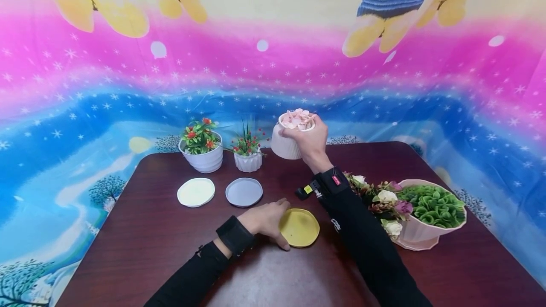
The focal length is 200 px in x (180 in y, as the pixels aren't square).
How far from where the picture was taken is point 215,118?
2.153ft

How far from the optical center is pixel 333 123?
721mm

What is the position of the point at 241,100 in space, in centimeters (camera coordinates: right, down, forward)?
(-8.8, -18.6, 62.8)

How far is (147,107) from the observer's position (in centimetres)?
56.3

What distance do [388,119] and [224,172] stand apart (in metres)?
0.593

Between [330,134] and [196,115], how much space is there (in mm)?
475

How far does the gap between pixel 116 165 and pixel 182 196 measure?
0.226 m

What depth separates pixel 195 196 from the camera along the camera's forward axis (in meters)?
0.568

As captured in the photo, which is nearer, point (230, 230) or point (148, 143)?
point (230, 230)

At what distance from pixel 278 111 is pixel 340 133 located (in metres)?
0.261

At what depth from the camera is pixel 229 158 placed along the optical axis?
694 millimetres

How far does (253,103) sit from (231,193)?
1.041ft

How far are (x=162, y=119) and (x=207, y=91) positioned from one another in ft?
0.549

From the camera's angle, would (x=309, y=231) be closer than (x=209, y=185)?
Yes

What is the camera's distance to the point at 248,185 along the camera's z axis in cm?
59.2

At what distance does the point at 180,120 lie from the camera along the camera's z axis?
1.984 feet

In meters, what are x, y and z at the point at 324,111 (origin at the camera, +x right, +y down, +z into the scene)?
(0.182, -0.156, 0.673)

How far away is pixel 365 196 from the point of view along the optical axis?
45.7 centimetres

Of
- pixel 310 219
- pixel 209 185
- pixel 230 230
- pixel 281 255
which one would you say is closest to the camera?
pixel 230 230

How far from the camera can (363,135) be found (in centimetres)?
74.6

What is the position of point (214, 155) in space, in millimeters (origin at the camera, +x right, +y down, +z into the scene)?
(-166, 6, 598)

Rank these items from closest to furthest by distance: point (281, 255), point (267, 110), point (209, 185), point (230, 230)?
point (230, 230) < point (281, 255) < point (209, 185) < point (267, 110)
